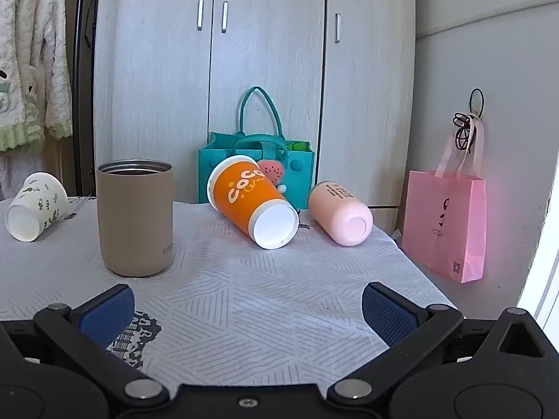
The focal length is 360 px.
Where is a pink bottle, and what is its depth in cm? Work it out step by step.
Position in the image: (341, 215)
Endpoints: (324, 229), (355, 198)
Size in pixels = √((355 − 324)² + (229 − 198)²) = 44 px
Physical size ≈ 5.5 cm
Distance = focal length × physical size / size in pixels = 360 × 5.5 / 44 = 45.0 cm
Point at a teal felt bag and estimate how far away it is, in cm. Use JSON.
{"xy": [294, 174], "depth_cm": 91.1}
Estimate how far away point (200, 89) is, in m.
1.015
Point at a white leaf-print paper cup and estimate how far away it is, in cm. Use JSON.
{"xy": [40, 202], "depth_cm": 38.7}
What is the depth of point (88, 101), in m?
1.201
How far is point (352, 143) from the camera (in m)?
1.139
